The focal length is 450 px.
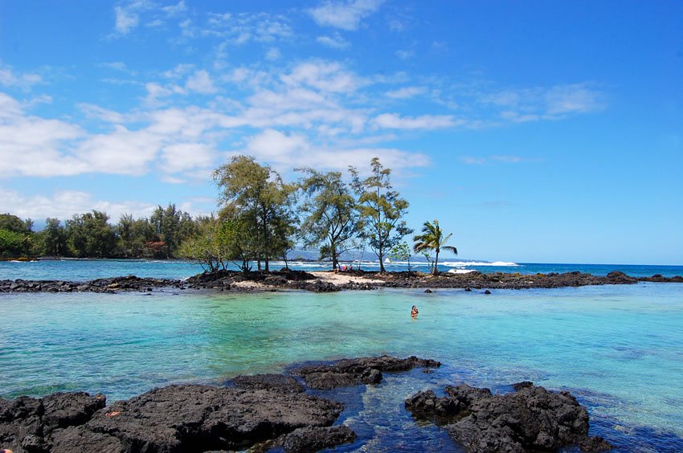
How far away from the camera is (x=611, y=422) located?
29.5 feet

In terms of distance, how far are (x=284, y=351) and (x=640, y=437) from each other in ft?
32.1

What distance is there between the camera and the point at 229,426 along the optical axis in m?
7.80

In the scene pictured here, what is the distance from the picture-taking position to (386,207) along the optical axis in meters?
51.9

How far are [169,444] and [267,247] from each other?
3937cm

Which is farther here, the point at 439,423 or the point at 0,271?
the point at 0,271

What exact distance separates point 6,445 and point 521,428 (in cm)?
837

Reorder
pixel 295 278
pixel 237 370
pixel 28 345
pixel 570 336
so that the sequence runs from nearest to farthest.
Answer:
1. pixel 237 370
2. pixel 28 345
3. pixel 570 336
4. pixel 295 278

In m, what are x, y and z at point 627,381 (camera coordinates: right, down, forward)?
(7.62, 4.15, 11.96)

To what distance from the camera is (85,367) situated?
480 inches

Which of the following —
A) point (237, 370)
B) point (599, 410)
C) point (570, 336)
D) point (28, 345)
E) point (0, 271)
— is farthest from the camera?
point (0, 271)

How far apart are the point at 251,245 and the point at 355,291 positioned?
13.1m

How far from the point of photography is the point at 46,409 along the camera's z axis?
26.4ft

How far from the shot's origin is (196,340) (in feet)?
53.6

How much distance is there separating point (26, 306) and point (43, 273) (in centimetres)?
3348

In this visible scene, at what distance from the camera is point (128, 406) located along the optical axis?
8.35m

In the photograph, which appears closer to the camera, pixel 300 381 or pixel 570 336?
pixel 300 381

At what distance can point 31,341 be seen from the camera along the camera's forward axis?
50.5 feet

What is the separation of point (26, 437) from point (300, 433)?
4132 millimetres

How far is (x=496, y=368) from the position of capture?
13.0 meters

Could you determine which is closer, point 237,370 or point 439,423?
point 439,423

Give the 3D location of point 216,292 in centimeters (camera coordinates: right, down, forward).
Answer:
(-980, 520, 3519)

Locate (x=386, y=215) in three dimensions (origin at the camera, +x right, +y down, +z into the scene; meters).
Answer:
(5.31, -1.27, 52.47)
